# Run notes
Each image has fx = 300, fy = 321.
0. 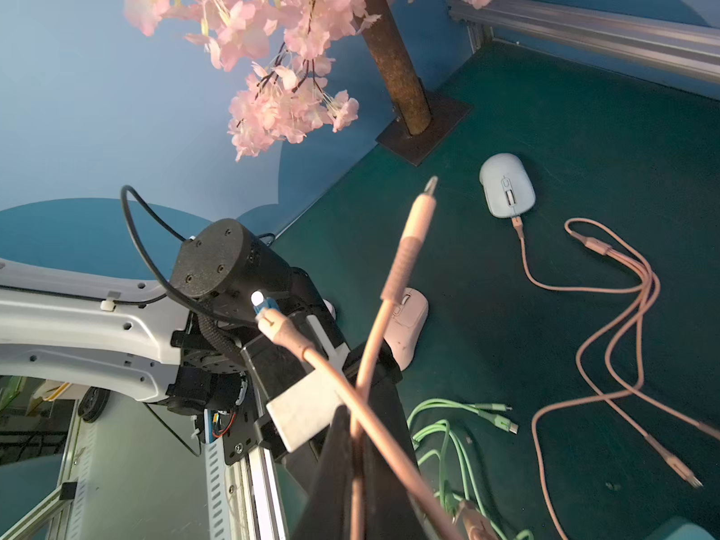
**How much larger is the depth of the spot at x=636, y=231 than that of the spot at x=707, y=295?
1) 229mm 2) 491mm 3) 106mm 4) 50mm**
4

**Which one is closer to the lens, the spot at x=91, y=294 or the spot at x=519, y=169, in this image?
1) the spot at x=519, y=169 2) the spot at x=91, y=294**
2

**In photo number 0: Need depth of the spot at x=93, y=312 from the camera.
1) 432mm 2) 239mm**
2

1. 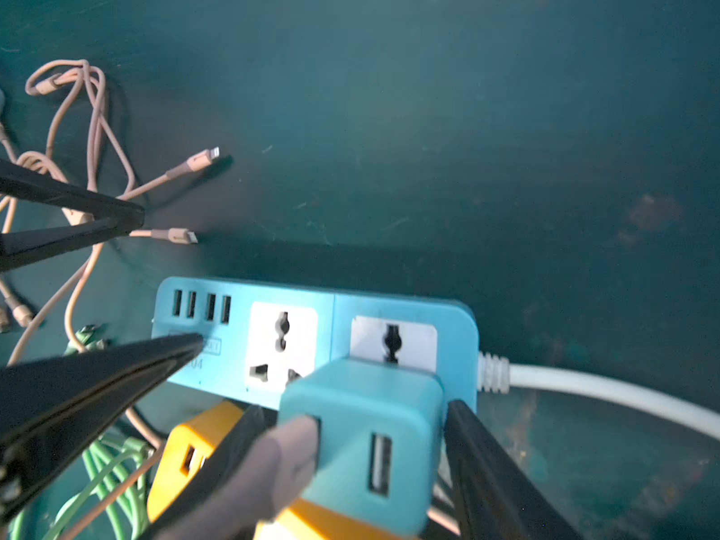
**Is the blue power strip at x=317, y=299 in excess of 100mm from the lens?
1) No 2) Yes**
2

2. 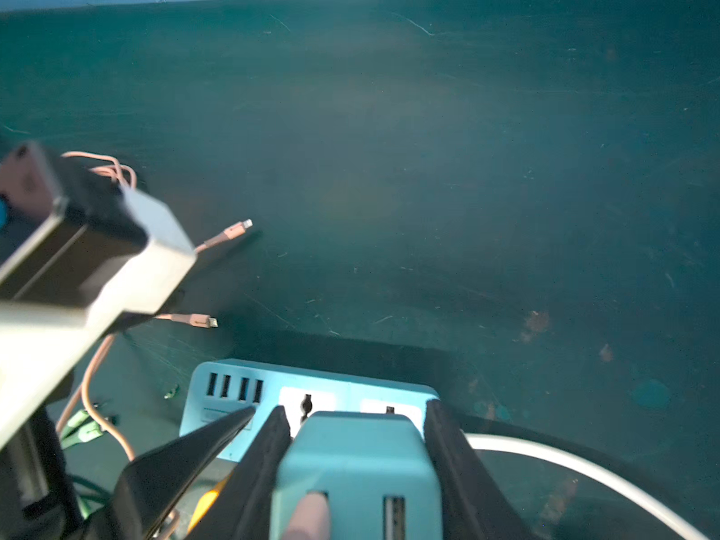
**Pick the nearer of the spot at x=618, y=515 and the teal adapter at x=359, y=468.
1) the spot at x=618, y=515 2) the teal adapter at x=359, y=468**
2

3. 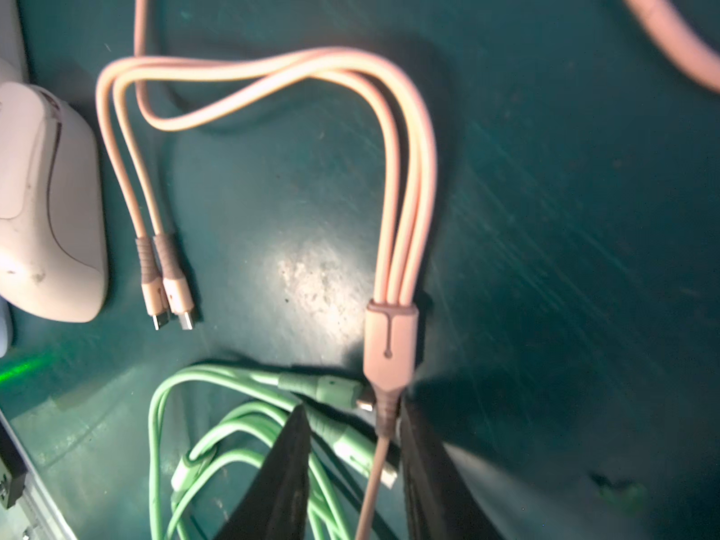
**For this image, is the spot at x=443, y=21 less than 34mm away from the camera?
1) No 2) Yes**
1

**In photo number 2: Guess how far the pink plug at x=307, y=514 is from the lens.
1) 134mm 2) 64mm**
2

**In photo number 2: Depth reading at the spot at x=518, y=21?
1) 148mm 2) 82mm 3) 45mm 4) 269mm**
4

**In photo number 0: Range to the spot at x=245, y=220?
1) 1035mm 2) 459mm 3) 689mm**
3

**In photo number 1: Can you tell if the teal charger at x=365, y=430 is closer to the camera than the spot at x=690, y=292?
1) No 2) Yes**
2

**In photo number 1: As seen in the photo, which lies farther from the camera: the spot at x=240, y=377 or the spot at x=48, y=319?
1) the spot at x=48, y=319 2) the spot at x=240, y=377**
1

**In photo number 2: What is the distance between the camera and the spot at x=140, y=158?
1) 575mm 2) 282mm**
2

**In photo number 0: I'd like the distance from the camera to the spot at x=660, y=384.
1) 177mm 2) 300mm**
2

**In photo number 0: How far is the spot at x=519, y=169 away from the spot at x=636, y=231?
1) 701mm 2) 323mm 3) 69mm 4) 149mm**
4

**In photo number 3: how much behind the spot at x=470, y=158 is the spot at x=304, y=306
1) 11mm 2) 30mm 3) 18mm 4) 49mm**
2

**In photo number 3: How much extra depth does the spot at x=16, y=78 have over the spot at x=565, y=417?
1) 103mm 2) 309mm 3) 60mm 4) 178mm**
3

